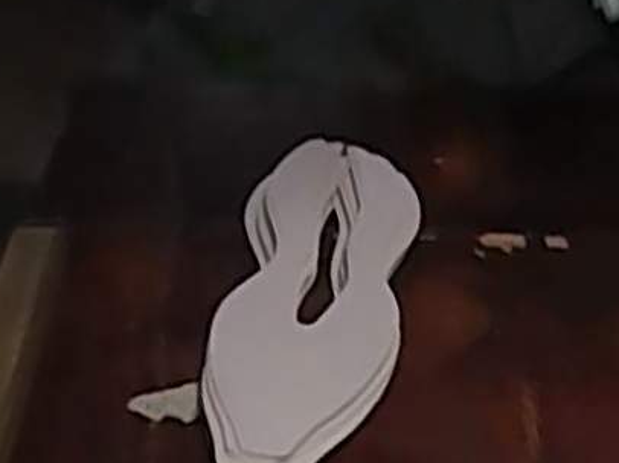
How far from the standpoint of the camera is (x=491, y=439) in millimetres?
600

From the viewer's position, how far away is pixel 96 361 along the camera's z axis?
0.628 m

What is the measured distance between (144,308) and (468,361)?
19.0 cm

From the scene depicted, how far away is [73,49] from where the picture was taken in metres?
1.355

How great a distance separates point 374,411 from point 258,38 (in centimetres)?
72.2

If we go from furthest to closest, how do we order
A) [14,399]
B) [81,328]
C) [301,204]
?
1. [301,204]
2. [81,328]
3. [14,399]

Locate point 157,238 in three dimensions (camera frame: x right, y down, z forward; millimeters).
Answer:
(-94, 5, 716)

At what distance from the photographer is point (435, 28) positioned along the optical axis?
1.029 meters

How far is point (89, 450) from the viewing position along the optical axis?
1.906 ft

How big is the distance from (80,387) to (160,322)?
0.073 meters

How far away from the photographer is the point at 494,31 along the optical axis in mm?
1098

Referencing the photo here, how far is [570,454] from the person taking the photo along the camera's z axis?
595mm

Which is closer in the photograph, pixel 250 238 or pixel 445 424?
pixel 445 424

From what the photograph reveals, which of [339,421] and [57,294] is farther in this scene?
[57,294]

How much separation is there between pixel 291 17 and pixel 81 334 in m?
0.658

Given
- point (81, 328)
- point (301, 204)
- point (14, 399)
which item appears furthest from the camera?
point (301, 204)

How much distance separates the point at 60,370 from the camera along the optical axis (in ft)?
2.004

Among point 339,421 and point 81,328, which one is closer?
point 339,421

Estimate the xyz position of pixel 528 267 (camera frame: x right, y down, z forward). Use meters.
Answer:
(0.138, 0.023, 0.726)

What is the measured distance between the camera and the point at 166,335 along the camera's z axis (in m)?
0.661

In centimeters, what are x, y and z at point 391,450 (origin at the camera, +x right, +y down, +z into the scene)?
(4.2, 11.3, 58.8)

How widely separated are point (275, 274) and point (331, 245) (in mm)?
86

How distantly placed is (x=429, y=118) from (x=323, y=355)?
0.520m
